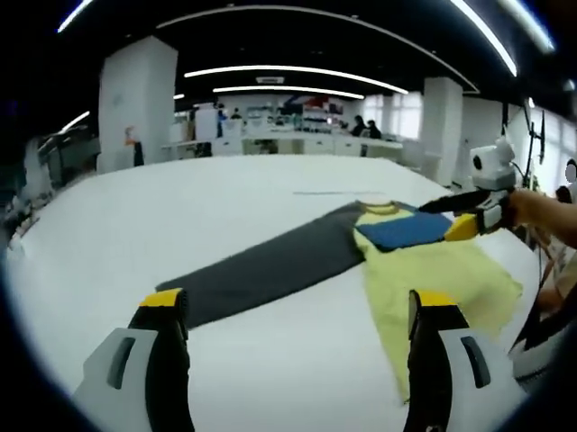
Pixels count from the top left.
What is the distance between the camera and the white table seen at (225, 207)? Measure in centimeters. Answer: About 43.4 cm from the camera.
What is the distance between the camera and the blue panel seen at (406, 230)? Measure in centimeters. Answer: About 35.8 cm from the camera.
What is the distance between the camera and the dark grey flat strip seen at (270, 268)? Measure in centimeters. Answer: About 26.4 cm from the camera.
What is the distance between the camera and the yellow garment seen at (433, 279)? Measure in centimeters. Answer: About 23.4 cm from the camera.
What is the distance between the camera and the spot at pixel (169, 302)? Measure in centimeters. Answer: About 7.4 cm from the camera.
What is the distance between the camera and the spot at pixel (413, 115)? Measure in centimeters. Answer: About 409.5 cm from the camera.
